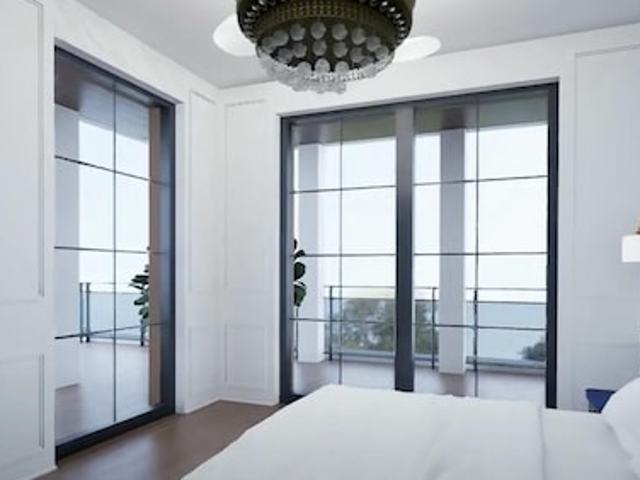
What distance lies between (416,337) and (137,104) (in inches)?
115

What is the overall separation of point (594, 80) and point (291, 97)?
2.19m

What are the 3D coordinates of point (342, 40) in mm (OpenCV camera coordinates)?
(69, -674, 1864)

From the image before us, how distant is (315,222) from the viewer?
4849mm

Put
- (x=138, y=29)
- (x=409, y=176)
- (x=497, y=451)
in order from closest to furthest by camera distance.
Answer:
(x=497, y=451) → (x=138, y=29) → (x=409, y=176)

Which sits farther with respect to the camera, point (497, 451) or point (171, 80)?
point (171, 80)

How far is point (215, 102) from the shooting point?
4749 millimetres

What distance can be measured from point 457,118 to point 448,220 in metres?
0.82

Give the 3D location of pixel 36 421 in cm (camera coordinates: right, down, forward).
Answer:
(-160, 102, 281)

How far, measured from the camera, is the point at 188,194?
4.29 m

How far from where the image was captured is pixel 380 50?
1.97 meters

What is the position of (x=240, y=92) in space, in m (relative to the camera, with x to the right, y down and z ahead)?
(-0.71, -1.29, 4.73)

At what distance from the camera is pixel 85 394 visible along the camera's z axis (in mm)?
4368

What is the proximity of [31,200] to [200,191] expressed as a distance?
5.71 ft

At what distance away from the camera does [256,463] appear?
1858 mm

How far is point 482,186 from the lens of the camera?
14.3ft

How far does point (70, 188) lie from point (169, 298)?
1308mm

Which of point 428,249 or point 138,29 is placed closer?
point 138,29

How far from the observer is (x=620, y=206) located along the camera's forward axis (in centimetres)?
380

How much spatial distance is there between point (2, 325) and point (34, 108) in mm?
1220

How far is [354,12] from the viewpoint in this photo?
179cm

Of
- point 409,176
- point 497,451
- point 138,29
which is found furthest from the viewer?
point 409,176

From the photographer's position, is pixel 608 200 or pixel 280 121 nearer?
pixel 608 200
